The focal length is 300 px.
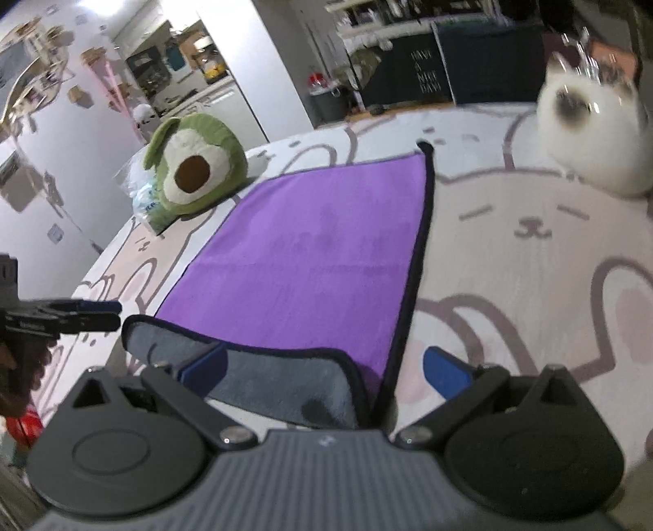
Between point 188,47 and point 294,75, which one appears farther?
point 188,47

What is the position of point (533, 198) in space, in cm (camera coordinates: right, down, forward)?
(20.0, -7.7, 23.6)

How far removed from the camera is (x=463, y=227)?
9.78 inches

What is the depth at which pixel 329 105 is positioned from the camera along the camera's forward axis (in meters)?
1.93

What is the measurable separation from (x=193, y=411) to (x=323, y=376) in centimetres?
12.5

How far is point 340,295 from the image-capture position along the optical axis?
0.812 ft

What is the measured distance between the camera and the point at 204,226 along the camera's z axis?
45.2 centimetres

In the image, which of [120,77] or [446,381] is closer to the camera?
[446,381]

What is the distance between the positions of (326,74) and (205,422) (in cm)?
253.2

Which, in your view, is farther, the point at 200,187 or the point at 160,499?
the point at 200,187

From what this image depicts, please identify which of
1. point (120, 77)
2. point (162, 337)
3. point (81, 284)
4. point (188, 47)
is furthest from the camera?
point (188, 47)

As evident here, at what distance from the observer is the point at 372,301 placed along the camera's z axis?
231mm

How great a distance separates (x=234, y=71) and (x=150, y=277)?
6.854ft

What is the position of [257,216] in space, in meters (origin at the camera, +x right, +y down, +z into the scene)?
(-0.091, -0.081, 0.389)

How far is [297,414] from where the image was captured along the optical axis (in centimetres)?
18.1

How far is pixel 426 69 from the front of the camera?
1506 millimetres

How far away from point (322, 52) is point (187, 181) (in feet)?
7.12

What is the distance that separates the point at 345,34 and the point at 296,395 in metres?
2.11

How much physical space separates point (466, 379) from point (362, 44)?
210.2 centimetres

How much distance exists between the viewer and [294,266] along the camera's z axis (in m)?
0.29

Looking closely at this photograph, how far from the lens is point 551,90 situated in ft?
0.70

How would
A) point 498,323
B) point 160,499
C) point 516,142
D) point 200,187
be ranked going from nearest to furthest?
point 160,499
point 498,323
point 516,142
point 200,187

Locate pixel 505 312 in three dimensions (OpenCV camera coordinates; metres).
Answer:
(0.124, 0.024, 0.183)
